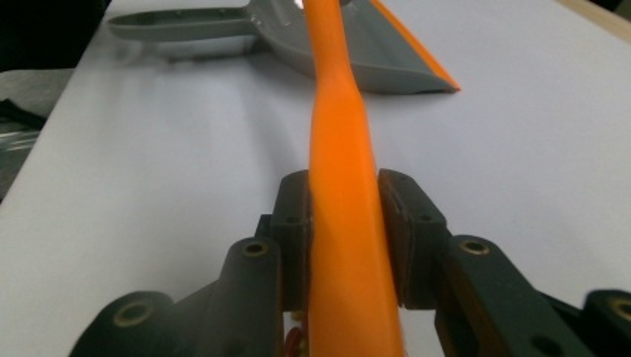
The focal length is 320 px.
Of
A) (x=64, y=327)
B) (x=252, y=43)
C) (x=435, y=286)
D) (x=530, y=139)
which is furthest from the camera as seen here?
(x=252, y=43)

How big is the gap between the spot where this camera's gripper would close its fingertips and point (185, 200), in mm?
104

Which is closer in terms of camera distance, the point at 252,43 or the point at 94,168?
the point at 94,168

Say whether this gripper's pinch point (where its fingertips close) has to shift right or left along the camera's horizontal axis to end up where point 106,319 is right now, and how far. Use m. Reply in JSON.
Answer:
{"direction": "left", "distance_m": 0.044}

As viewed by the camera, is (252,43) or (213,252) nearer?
(213,252)

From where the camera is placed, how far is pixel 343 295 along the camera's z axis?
2.88 inches

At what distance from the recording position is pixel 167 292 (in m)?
0.144

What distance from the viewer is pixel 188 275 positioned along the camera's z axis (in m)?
0.149

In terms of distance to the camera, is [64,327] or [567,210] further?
[567,210]

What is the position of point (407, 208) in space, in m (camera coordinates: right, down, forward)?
(0.023, 0.008, 0.079)

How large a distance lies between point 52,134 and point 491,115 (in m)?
0.303

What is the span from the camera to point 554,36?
0.315 metres

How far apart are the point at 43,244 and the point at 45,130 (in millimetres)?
99

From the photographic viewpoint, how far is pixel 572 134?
0.715 feet

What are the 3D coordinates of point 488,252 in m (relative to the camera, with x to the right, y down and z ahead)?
(0.036, 0.015, 0.067)

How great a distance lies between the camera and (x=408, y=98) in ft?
0.795

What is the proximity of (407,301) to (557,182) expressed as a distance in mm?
167

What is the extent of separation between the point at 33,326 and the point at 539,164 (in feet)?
0.899

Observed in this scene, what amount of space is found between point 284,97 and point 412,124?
95 mm

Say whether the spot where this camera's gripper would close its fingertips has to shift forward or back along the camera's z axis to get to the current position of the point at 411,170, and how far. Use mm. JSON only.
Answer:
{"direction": "forward", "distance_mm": 82}

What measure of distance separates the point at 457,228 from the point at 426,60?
0.537 feet

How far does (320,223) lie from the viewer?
8.5 centimetres

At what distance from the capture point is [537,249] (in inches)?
6.30

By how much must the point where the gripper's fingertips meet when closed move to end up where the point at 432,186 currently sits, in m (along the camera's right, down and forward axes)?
(0.059, -0.001, 0.074)

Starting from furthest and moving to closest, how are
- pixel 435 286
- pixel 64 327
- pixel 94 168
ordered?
pixel 94 168
pixel 64 327
pixel 435 286

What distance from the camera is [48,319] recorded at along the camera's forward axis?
5.38 inches

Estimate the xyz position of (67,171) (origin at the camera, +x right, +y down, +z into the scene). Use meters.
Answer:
(-0.148, -0.004, 0.192)
